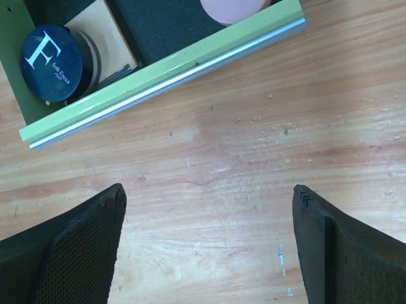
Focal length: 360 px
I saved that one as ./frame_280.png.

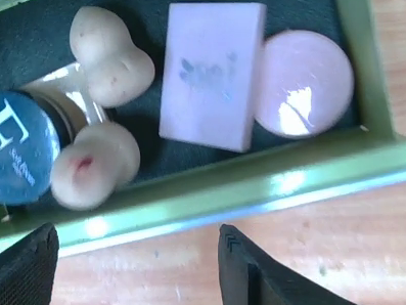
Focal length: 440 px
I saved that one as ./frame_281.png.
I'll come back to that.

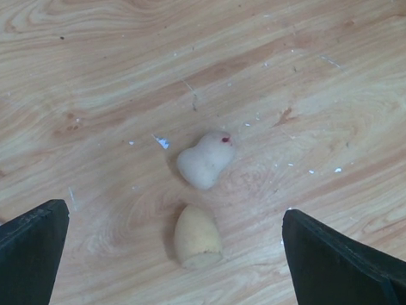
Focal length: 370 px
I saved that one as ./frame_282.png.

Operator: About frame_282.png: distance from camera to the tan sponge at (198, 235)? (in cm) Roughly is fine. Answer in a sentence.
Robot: The distance from the camera to the tan sponge at (198, 235) comes out to 30 cm.
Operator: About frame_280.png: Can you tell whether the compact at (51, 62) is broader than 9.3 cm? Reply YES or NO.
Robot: NO
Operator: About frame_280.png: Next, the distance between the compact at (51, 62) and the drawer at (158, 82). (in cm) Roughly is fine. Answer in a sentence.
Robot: The actual distance between the compact at (51, 62) and the drawer at (158, 82) is close to 11 cm.
